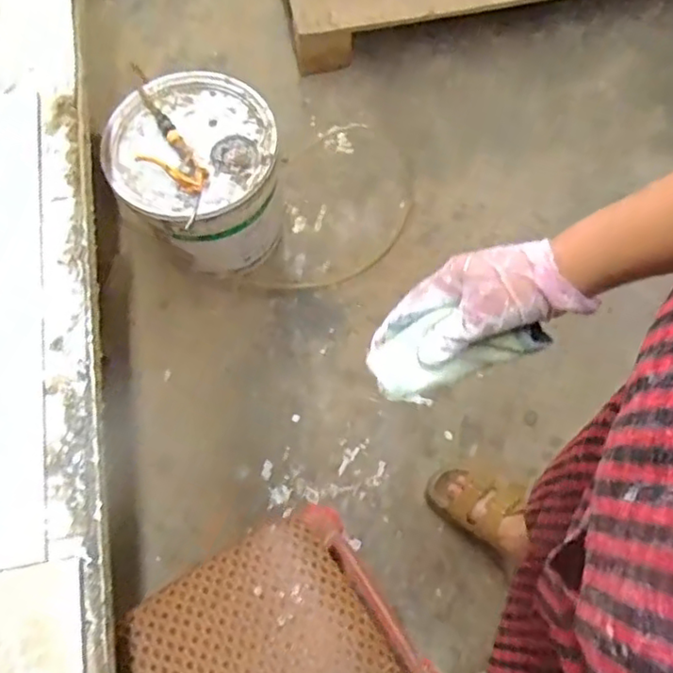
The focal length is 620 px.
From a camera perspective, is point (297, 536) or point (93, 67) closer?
point (297, 536)

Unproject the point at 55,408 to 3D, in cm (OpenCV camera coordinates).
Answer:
(-23.3, 6.0, 51.5)

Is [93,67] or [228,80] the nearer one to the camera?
[228,80]

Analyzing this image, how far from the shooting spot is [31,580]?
1.524 feet

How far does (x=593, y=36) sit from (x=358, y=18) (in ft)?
1.868

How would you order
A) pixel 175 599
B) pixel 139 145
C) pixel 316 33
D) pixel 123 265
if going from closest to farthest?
pixel 175 599
pixel 139 145
pixel 123 265
pixel 316 33

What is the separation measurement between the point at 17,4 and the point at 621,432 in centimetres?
72.7

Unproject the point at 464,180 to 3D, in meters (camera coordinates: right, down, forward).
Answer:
(0.267, -0.326, 1.303)

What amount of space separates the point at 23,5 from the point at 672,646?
779 millimetres

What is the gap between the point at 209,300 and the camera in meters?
1.243

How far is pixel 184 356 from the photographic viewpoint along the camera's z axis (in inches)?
47.32

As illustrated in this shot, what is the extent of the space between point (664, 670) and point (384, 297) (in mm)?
1061

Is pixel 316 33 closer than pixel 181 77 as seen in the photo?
No

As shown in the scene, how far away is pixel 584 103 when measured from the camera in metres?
1.499

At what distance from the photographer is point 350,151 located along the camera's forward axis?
1401 mm

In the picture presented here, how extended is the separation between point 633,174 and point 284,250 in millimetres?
801

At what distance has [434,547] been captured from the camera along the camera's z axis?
3.650 feet

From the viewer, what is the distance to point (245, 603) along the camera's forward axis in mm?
636

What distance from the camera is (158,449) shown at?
1.165m

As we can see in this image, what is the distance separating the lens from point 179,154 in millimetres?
1056

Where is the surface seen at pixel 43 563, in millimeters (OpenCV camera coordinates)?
(-221, 171, 471)

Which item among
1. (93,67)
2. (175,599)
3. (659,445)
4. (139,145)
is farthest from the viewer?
(93,67)

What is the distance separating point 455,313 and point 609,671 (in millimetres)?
251
